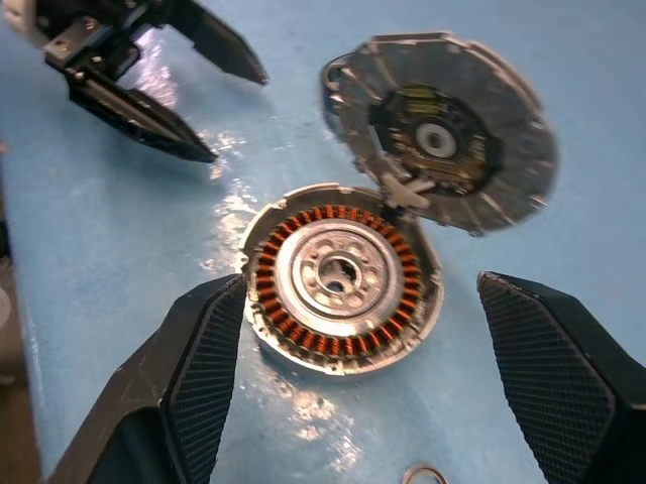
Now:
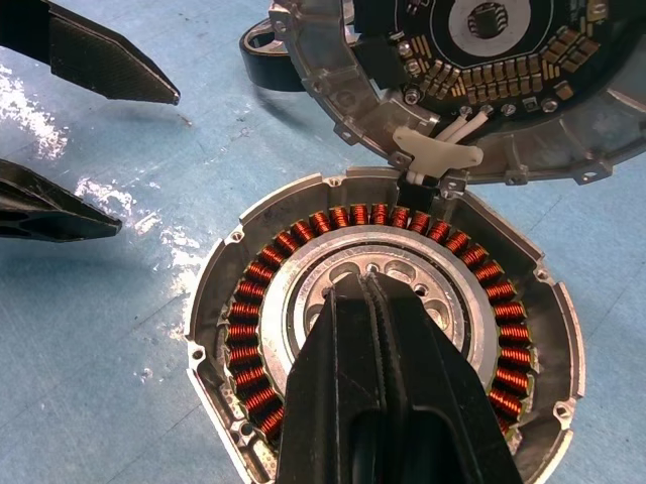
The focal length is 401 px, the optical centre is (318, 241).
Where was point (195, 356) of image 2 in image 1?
[242, 260]
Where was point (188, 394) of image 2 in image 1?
hidden
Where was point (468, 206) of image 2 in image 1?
[416, 229]
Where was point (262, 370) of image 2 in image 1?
[272, 278]
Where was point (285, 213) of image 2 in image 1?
[311, 199]
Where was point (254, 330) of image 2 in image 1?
[273, 257]
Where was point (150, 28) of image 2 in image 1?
[264, 33]
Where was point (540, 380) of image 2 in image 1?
[413, 330]
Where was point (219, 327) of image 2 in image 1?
[255, 251]
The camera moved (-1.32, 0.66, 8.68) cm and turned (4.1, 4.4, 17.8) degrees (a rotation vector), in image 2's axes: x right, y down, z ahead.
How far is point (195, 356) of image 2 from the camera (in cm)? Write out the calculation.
Same point in image 1: (242, 260)
Lens distortion: small
With the camera's turn undone = (242, 260) rotated by (-4.1, -4.4, -17.8) degrees = (224, 317)
Shift in y = 317 − 356 = -39 px
Pixels from centre = 317 − 241 = 76 px
Depth = (focal length × move down − pixels from centre × move ahead) ÷ shift = (401 × 0.66 − 76 × 8.68) ÷ (-39) = (264.66 − 659.68) ÷ (-39) = -395.02 ÷ (-39) = 10.1 cm
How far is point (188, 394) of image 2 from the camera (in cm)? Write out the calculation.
Same point in image 1: hidden, so can't triangulate
Estimated depth ≈ 12.4 cm
